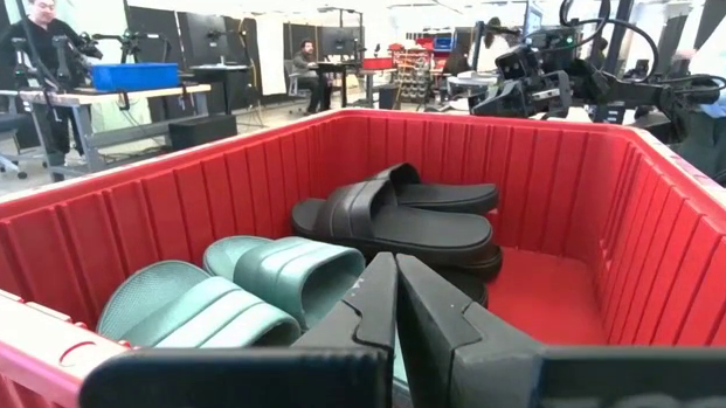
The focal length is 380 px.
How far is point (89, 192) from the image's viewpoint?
0.927 ft

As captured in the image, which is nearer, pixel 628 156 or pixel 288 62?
pixel 628 156

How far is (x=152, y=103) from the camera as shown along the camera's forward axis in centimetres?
359.0

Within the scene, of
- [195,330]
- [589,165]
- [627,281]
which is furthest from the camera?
[589,165]

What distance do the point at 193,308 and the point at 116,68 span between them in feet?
11.646

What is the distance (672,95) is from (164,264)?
0.768m

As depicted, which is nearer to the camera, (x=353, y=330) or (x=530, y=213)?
(x=353, y=330)

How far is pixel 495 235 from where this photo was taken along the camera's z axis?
1.972ft

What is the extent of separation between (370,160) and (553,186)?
0.289 meters

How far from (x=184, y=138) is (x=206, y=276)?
3.462 m

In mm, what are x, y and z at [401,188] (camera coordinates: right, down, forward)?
(55, -22, 539)

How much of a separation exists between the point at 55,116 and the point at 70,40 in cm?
64.3

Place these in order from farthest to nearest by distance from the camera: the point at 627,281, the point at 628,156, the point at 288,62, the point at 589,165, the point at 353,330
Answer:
the point at 288,62 > the point at 589,165 > the point at 628,156 > the point at 627,281 > the point at 353,330

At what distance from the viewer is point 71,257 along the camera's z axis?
27.0 cm

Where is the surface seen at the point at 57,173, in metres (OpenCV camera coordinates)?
(-2.680, -0.267, 3.316)

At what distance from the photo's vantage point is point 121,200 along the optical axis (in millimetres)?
300

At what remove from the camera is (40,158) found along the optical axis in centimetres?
383.8

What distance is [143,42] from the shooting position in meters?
3.665

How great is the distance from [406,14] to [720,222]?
20.404ft

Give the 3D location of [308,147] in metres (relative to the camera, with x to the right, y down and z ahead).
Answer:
(-0.078, -0.080, 0.541)

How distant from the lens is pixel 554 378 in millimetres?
35

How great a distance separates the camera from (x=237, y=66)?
446.3 centimetres

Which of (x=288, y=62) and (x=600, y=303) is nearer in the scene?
(x=600, y=303)
